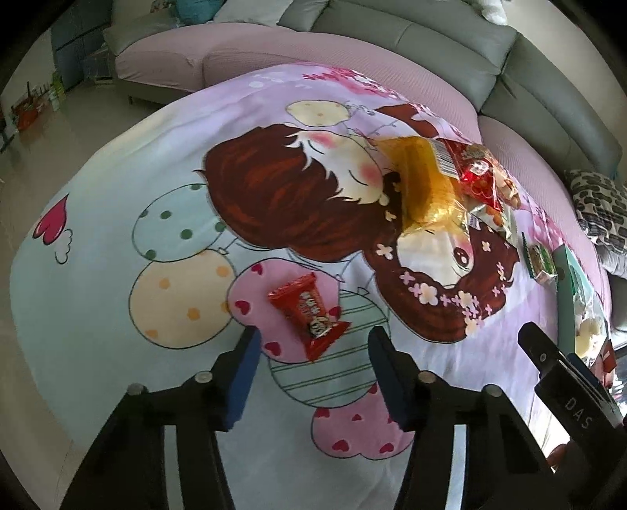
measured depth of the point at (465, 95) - 23.7 in
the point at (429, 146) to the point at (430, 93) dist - 18.0 in
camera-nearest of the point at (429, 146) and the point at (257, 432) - the point at (257, 432)
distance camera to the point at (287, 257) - 5.6 in
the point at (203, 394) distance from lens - 2.7 in
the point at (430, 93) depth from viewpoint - 16.3 in
